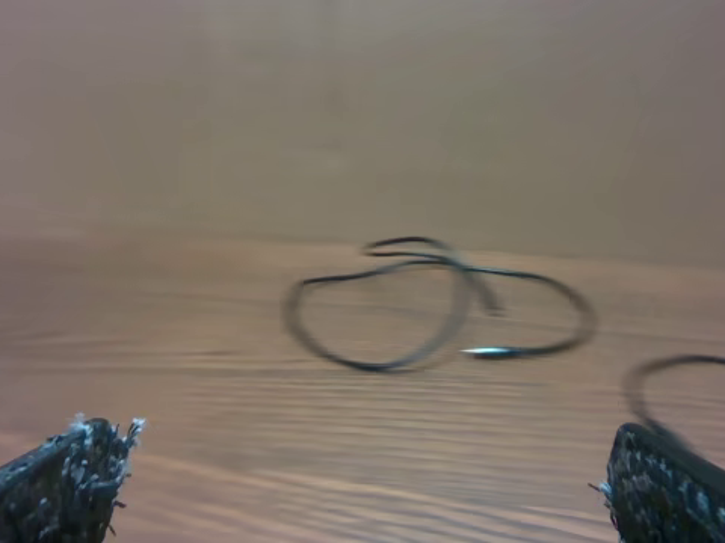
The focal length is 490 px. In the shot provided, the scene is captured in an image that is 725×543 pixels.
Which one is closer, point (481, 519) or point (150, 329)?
point (481, 519)

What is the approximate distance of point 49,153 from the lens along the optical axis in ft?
2.243

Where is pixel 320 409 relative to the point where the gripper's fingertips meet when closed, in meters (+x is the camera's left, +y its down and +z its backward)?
(0.032, 0.069, -0.273)

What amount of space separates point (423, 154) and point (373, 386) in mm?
313

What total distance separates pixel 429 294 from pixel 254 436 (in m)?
0.249

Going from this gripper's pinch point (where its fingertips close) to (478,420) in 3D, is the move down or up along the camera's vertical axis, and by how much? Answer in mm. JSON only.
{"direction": "down", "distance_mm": 74}

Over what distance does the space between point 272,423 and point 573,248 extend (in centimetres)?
43.2

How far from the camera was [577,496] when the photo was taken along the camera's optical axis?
294 mm

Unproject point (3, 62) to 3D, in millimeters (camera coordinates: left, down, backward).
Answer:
(467, -273, -641)

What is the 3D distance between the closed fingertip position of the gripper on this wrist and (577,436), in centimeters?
29.6

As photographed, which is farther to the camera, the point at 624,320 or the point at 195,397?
the point at 624,320

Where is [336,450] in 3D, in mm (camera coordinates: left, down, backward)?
(18, 121, -333)

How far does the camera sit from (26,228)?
72.9 centimetres

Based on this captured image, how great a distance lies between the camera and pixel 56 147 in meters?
0.677

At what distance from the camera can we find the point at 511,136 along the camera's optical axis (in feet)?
1.845

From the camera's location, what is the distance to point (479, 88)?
54.7 centimetres

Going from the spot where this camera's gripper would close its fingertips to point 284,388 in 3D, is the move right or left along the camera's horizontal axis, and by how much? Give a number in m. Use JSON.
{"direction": "left", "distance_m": 0.063}

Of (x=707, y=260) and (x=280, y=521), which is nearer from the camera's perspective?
(x=280, y=521)

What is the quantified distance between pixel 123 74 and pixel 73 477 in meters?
0.659

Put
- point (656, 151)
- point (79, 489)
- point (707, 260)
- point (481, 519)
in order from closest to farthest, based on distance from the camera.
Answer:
point (79, 489), point (481, 519), point (656, 151), point (707, 260)

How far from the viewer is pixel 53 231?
0.713 metres

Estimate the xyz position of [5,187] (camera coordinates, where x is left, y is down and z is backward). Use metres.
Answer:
(0.522, -0.123, -0.721)

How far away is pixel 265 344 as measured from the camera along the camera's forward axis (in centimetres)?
44.6

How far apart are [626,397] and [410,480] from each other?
0.617ft

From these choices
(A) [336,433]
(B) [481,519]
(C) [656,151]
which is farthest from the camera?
(C) [656,151]

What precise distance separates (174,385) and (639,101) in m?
0.545

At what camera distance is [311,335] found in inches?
17.98
